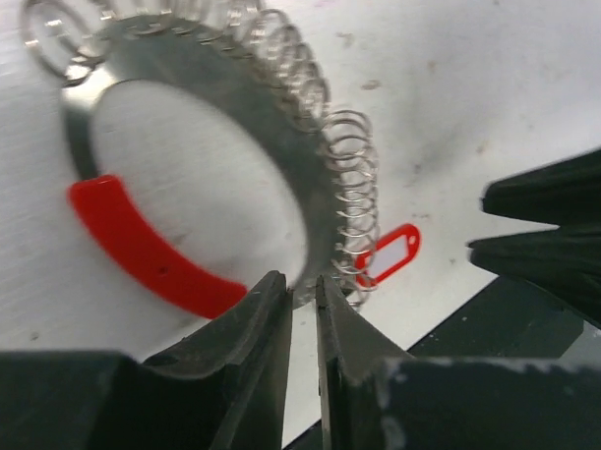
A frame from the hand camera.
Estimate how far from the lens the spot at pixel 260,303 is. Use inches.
4.3 inches.

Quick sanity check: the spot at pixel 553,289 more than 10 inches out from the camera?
No.

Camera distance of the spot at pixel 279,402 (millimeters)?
124 millimeters.

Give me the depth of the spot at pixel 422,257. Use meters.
0.244 meters.

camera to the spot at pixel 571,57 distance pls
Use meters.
0.287 meters.

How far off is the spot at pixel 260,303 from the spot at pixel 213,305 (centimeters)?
6.8 centimeters.

